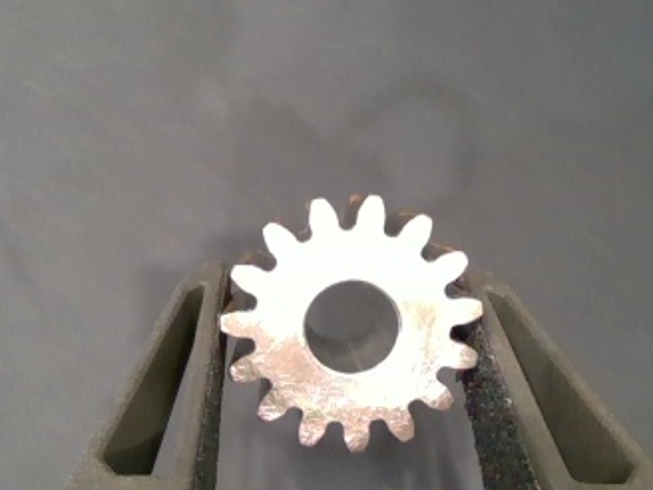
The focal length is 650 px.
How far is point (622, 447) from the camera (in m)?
0.080
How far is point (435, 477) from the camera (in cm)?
20.0
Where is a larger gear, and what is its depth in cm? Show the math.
Pixel: (339, 255)
Opposite edges: (327, 201), (373, 422)
Span in the image = sqrt((373 - 327)^2 + (422 - 201)^2) = 226 px
Actual span: about 3.6 cm
Distance from the camera = focal length * actual span / span in the image = 650 * 3.6 / 226 = 10.4 cm
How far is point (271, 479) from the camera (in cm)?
19.6
